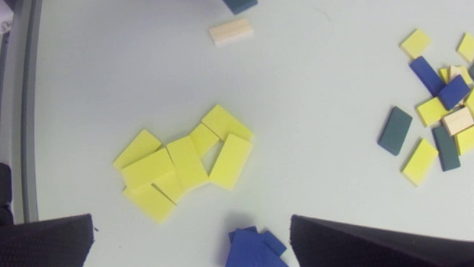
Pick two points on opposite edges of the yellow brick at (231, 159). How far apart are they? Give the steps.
Actual size: about 4.2 cm
Edges: (219, 186), (241, 138)
Apparent size = sqrt((241 - 219)^2 + (186 - 138)^2) = 53 px
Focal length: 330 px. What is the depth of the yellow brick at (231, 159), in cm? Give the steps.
Depth = focal length * actual size / apparent size = 330 * 4.2 / 53 = 26.2 cm
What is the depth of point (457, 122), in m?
0.238
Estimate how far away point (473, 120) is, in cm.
23.6
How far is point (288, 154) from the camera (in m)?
0.263
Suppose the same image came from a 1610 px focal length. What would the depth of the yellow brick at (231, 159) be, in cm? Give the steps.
Depth = focal length * actual size / apparent size = 1610 * 4.2 / 53 = 127.6 cm
